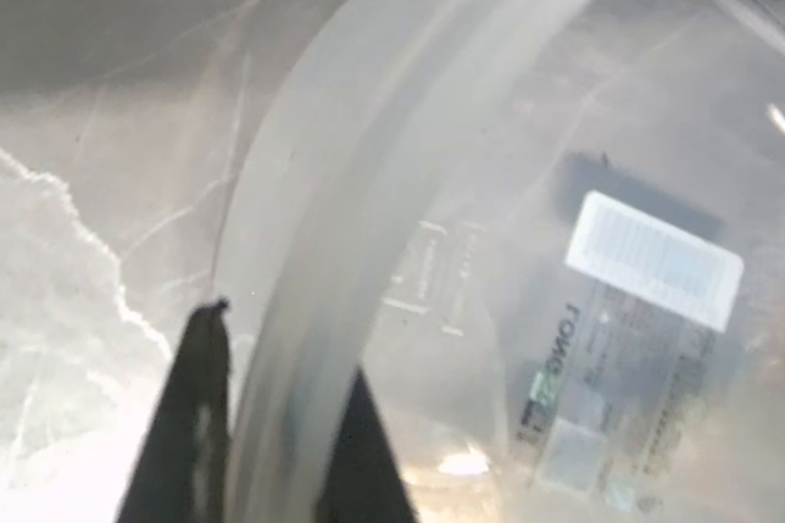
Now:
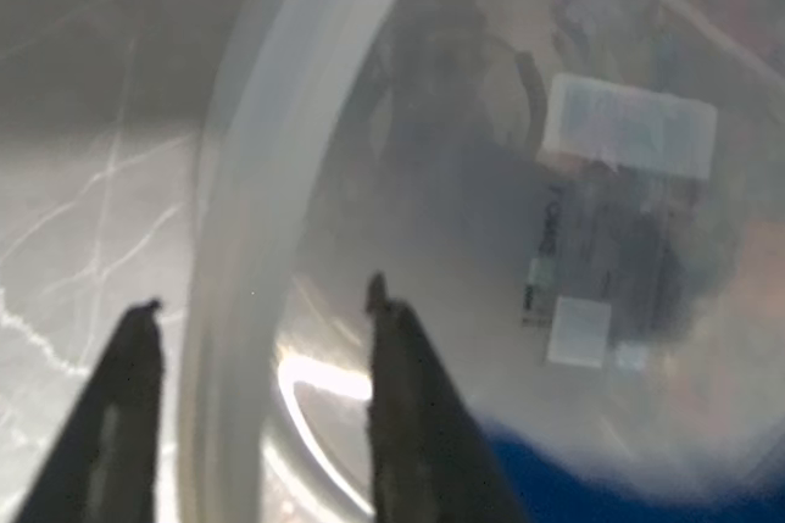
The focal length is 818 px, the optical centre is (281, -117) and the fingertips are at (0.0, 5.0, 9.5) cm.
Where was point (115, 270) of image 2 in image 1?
[224, 274]
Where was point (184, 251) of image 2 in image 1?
[271, 273]
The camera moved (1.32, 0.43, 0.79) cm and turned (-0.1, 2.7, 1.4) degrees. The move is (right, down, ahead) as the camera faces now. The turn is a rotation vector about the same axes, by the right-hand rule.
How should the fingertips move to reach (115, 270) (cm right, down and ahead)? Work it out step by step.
Same point in image 1: (224, 274)
Lens distortion: small
With the camera's turn undone = (224, 274) rotated by (0.1, -2.7, -1.4) degrees = (195, 276)
Disparity in x = 195 - 115 = 80 px
Pixels from centre = 195 - 281 = -86 px
Depth = (focal length × move right - pixels from centre × move ahead) / disparity = (818 × 1.32 - (-86) × 0.79) / 80 = (1079.76 - (-67.94)) / 80 = 1147.7 / 80 = 14.3 cm
Right of the camera ≈ -2.9 cm
Down from the camera ≈ 6.4 cm
From the fingertips = (right, down, depth) - fingertips = (-2.9, 6.4, 14.3) - (0.0, 5.0, 9.5) = (-2.9, 1.4, 4.8) cm
Between the fingers? no
